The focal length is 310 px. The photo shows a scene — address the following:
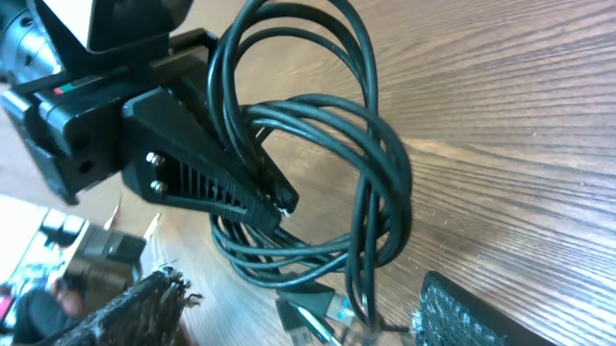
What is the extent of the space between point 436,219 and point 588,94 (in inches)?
5.11

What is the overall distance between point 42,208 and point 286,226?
676 mm

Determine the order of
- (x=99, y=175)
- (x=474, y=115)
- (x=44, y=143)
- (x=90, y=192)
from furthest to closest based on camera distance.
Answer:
(x=90, y=192), (x=474, y=115), (x=99, y=175), (x=44, y=143)

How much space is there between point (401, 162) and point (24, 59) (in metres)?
0.178

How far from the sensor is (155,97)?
0.419ft

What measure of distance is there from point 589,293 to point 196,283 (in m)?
0.506

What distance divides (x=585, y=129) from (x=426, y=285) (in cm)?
18.9

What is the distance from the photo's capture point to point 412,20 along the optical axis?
375mm

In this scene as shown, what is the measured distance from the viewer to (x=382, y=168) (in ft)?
0.352

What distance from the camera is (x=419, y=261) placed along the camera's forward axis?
0.245m

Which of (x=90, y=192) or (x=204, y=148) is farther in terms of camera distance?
(x=90, y=192)

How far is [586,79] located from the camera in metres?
0.210

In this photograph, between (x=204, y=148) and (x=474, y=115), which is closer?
(x=204, y=148)

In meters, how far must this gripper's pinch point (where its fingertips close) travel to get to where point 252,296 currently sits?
0.328

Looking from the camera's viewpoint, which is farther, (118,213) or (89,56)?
(118,213)

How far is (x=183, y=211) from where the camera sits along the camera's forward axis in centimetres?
72.6

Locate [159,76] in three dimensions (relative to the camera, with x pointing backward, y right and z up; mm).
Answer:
(-138, -65, 42)

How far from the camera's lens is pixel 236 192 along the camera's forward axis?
13.6 cm

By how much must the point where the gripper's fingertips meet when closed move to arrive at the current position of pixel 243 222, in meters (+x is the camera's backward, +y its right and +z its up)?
(-0.053, -0.029, 0.011)

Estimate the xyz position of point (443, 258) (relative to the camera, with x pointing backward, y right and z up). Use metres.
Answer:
(-0.233, 0.103, -0.065)

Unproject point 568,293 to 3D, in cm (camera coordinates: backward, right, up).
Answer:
(-17.3, 14.7, -6.9)

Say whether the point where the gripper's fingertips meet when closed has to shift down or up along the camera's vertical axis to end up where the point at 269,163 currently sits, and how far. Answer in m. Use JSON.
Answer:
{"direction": "up", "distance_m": 0.038}

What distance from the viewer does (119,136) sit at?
133 mm

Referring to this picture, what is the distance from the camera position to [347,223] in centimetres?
32.0

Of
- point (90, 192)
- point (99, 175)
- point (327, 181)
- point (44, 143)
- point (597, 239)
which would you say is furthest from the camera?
point (90, 192)

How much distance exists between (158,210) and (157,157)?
80.2cm

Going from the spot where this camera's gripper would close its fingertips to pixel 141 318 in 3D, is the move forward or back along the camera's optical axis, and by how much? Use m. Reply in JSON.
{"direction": "back", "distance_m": 0.026}
